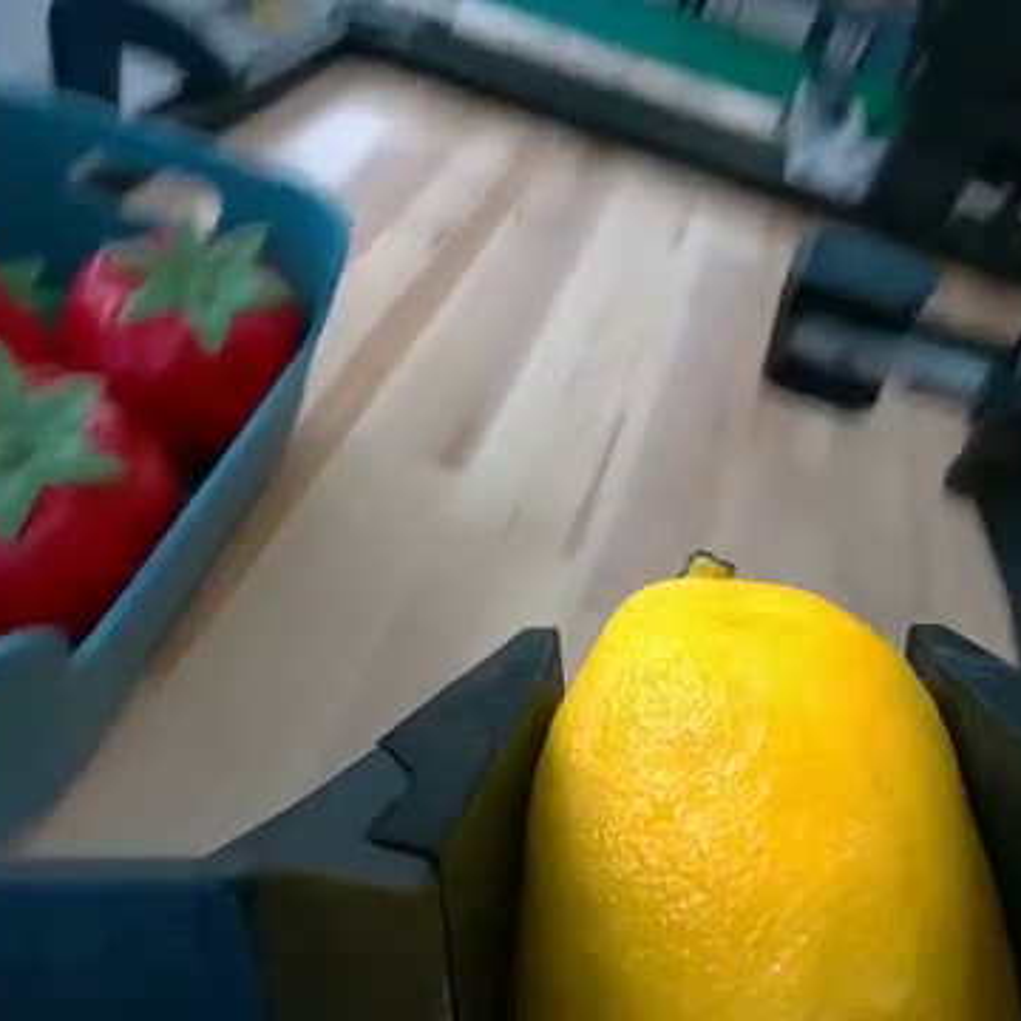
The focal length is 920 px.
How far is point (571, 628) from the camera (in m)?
0.286
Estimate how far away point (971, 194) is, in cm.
59.4
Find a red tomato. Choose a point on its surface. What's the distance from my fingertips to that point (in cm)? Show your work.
Where the fingertips would meet: pixel (734, 678), depth ≈ 11.0 cm
Red tomato: pixel (180, 321), depth ≈ 24.6 cm
Forward = object depth − fingertip depth = 24.6 − 11.0 = 13.6 cm
Right of the fingertips ≈ -13.7 cm
Down from the fingertips ≈ -7.2 cm
Total distance = √(forward² + right² + down²) = √(13.6² + (-13.7)² + (-7.2)²) = 20.6 cm
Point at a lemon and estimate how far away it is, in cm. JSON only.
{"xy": [761, 877], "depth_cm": 7.1}
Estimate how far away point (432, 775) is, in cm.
6.7
